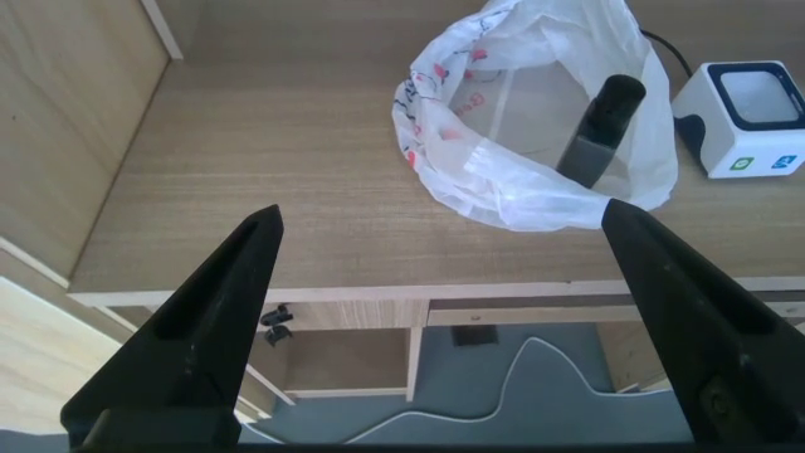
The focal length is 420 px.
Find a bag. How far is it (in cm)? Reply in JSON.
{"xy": [498, 89], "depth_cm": 49.8}
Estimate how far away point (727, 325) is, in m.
0.08
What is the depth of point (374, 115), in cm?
47.6
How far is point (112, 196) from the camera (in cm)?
40.6
